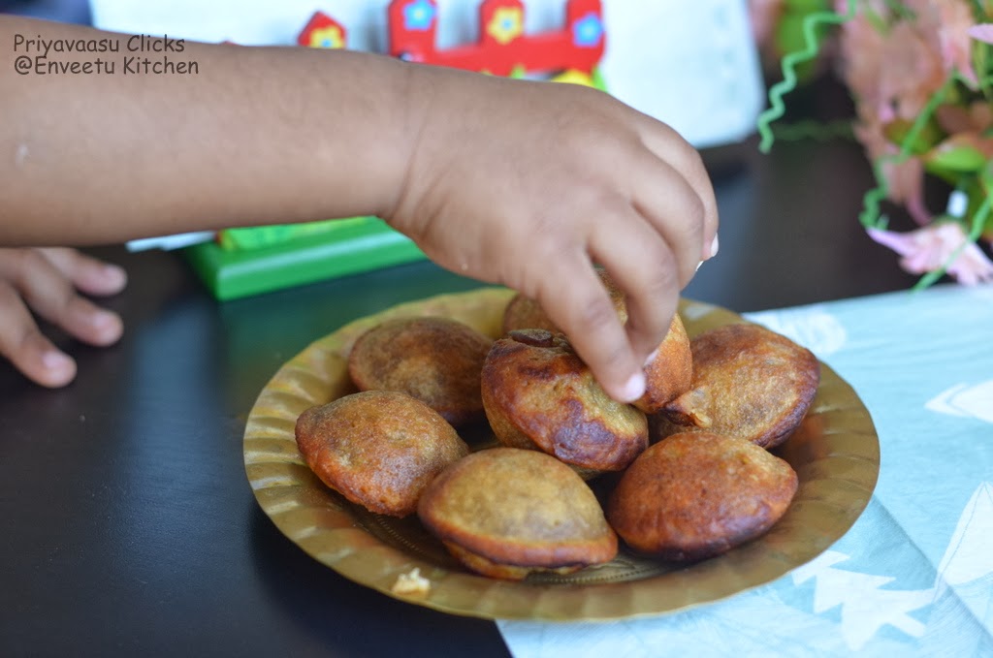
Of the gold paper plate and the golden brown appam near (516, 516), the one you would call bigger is the gold paper plate.
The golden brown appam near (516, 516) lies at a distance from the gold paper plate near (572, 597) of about 2.4 cm.
